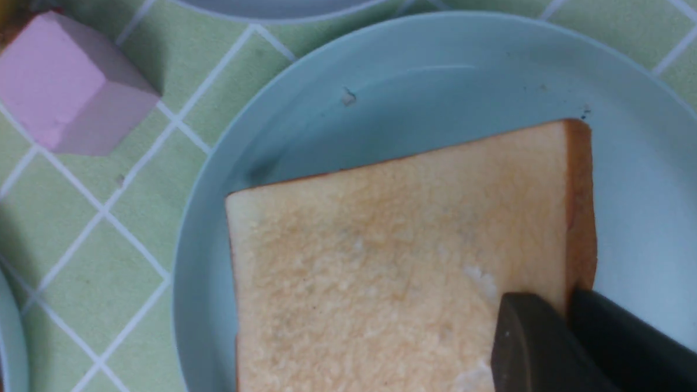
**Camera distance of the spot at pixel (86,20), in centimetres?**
23.1

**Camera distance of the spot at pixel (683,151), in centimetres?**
16.9

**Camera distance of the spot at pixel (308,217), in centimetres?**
13.5

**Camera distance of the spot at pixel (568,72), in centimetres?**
17.9

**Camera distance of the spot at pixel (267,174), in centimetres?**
20.9

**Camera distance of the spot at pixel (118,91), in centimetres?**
19.6

